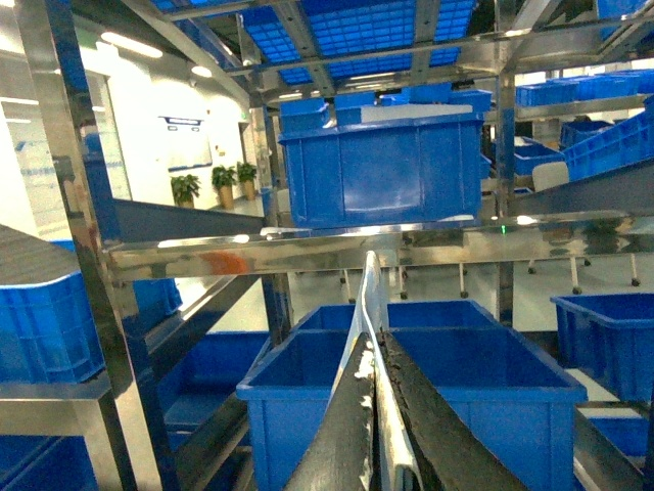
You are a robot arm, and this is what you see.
pixel (174, 344) depth estimate ... 72 cm.
pixel (372, 194) depth ... 71 cm.
lens-to-pixel (75, 172) distance ... 45 cm.
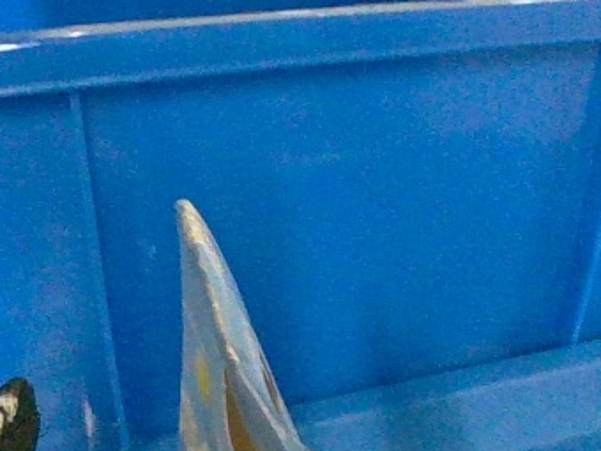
pixel (405, 197) depth estimate ... 25 cm.
pixel (393, 384) depth ... 29 cm.
lens-to-pixel (389, 236) distance ... 26 cm.
